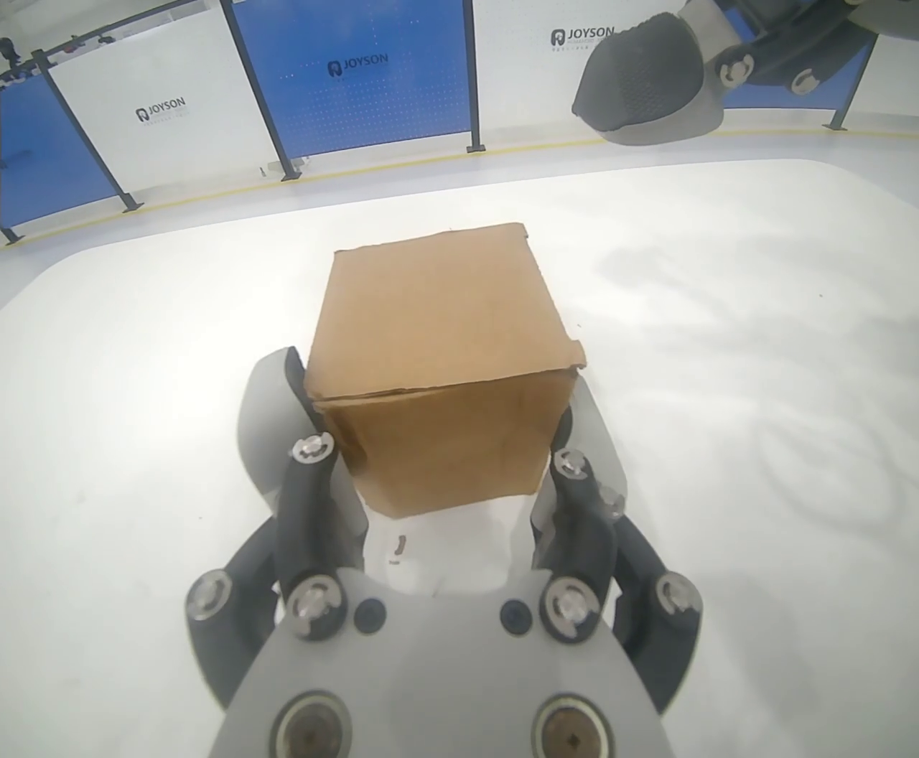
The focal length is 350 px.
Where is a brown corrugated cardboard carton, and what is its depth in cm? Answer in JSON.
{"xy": [445, 364], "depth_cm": 9.6}
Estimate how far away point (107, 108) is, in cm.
229.4
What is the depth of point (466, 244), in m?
0.134
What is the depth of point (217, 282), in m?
0.309
